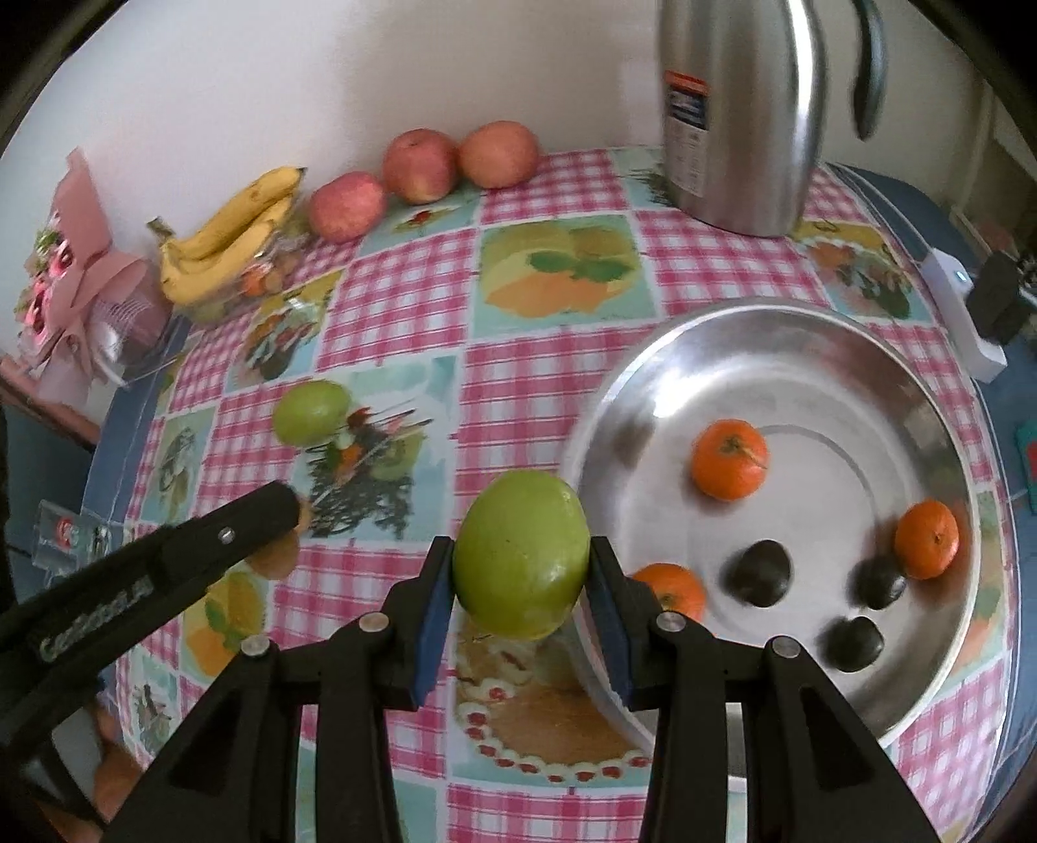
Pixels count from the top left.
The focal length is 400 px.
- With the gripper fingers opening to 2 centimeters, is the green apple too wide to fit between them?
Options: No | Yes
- Yes
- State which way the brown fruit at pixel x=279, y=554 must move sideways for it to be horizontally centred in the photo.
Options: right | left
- right
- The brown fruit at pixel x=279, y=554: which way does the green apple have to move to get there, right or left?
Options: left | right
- left
